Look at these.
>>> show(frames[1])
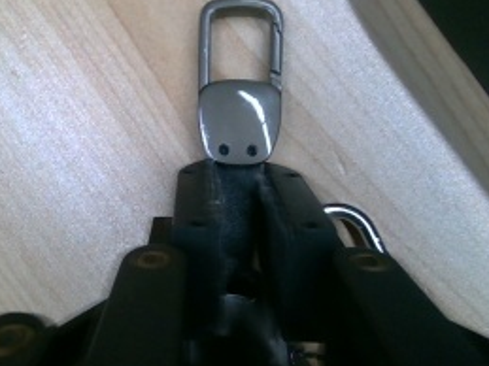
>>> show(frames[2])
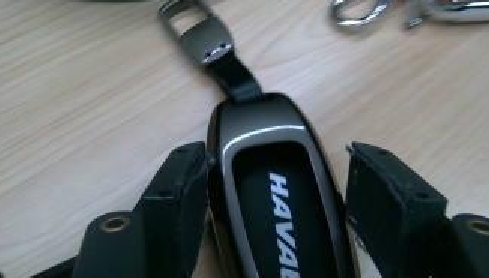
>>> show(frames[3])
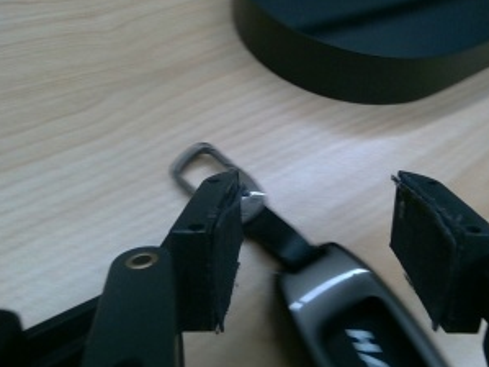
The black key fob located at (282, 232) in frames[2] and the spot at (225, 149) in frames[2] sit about 2.9 centimeters from each other.
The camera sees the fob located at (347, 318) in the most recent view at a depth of 10.8 centimeters.
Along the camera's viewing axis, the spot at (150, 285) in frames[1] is 6.6 centimeters out.
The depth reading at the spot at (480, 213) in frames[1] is 11.6 centimeters.
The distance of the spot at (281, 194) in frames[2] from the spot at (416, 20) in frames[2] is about 12.5 centimeters.
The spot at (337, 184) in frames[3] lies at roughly 15.4 centimeters from the camera.
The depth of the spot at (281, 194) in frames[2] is 9.1 centimeters.
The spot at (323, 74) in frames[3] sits 17.0 centimeters from the camera.
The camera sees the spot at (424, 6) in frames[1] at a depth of 10.9 centimeters.
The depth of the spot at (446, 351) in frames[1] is 5.6 centimeters.
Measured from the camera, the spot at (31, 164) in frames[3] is 16.0 centimeters away.
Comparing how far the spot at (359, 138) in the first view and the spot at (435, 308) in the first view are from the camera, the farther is the spot at (359, 138) in the first view.
